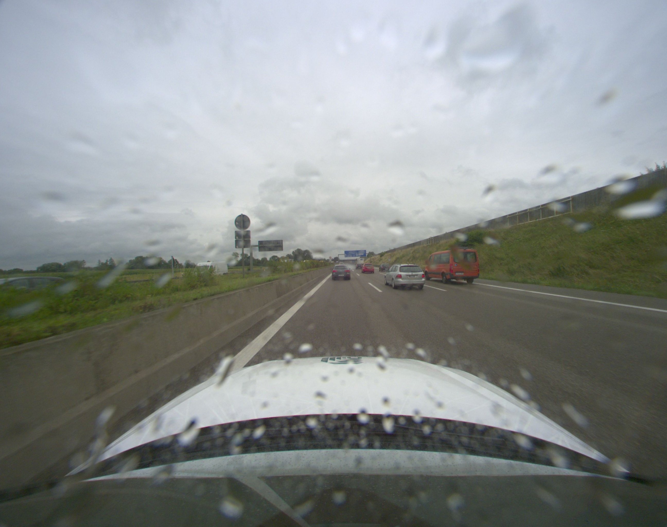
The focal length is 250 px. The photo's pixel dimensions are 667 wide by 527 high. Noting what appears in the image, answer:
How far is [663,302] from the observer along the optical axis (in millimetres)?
8552

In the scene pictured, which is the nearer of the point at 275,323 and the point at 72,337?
the point at 72,337

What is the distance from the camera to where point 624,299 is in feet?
31.0

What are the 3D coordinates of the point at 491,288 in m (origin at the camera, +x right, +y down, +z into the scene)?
(8.54, 1.46, 13.87)

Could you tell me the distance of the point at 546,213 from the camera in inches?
1211

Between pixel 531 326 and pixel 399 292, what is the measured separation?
6.92m

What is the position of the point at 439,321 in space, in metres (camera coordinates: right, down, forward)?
(2.59, 1.49, 6.34)

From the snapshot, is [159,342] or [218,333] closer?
[159,342]

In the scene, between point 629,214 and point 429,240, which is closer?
point 629,214

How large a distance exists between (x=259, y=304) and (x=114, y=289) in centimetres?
312

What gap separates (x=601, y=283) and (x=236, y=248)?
1897 cm

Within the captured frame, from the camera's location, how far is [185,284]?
6834mm

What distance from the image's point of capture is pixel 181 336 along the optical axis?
3643 millimetres

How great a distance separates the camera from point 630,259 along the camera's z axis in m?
15.7

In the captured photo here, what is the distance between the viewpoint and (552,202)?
2994cm

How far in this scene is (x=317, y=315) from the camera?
285 inches

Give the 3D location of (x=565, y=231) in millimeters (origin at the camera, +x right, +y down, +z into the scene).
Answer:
(21693, -2833, 23827)

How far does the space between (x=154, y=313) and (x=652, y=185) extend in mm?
33358

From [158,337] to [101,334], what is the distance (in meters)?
0.72

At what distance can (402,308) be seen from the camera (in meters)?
8.24

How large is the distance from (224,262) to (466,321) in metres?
34.7

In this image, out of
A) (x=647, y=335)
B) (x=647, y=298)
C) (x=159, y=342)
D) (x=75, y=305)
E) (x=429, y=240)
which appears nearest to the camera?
(x=159, y=342)

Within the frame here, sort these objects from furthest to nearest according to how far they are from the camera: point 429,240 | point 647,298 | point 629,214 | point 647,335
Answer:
1. point 429,240
2. point 629,214
3. point 647,298
4. point 647,335
